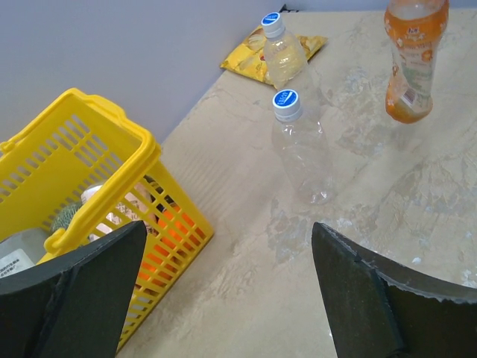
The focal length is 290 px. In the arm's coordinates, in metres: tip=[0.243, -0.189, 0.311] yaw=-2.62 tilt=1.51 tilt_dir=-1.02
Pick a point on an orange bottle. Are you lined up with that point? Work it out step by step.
Orange bottle: at (414, 22)
Going straight down, the gripper lands at: (332, 332)
Error right in the picture ≈ 0.167 m
Error up in the picture ≈ 0.234 m
Picture right, in the arm's axes = (cos(yaw), sin(yaw)) = (cos(-2.62), sin(-2.62)) = (-0.867, -0.498)
Picture up, in the arm's axes = (-sin(yaw), cos(yaw)) = (0.498, -0.867)
Move = error right · picture right + error up · picture up = 0.167 · (-0.867, -0.498) + 0.234 · (0.498, -0.867) = (-0.028, -0.286) m
New position = tip + move = (0.243, -0.189) + (-0.028, -0.286) = (0.215, -0.475) m
Length of the move = √((-0.028)² + (-0.286)²) = 0.287 m
Lined up (within 0.02 m)? 0.287 ≥ 0.02, so no
